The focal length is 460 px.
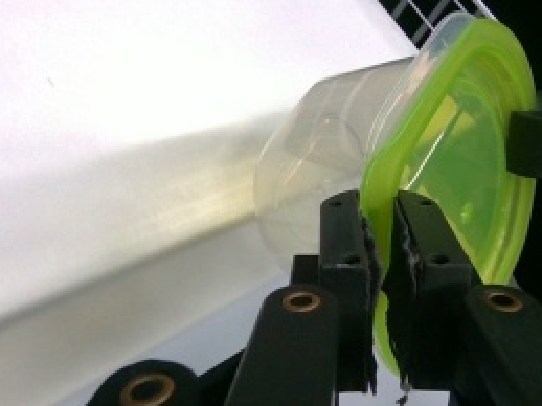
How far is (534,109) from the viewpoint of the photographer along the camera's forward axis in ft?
0.506

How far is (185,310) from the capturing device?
35.7 centimetres

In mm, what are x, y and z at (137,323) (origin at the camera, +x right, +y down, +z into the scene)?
(-94, 86, 338)

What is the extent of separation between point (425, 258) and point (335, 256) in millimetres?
15

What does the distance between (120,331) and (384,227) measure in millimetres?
273

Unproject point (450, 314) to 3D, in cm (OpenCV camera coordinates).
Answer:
(3.0, 1.9, 7.3)

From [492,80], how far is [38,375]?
1.000 ft

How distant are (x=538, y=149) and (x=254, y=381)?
141 millimetres

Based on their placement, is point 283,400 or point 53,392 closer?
point 283,400

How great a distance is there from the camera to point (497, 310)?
63mm

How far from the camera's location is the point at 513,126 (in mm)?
148

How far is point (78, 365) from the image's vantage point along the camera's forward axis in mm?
310

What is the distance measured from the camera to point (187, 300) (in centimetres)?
36.2

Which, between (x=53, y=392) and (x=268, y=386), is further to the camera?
(x=53, y=392)

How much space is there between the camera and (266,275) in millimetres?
400

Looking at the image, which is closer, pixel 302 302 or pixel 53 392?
pixel 302 302

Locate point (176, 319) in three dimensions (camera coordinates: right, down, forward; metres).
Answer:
(-0.069, 0.087, 0.351)

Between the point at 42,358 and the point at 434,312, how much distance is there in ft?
0.979

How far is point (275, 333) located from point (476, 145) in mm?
124

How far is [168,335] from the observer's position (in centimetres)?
34.3

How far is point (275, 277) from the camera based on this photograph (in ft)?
1.326
